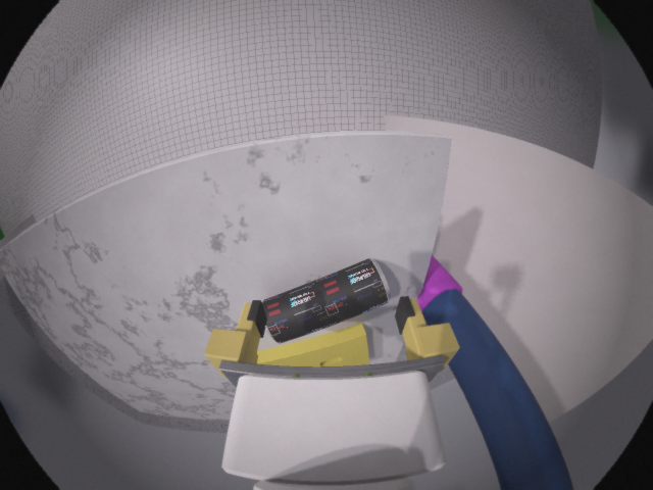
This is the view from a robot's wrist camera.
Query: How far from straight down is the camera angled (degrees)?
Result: 35
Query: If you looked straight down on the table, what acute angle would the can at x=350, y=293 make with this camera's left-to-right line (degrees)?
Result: 18
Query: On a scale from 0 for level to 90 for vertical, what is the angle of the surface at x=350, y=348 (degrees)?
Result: 0
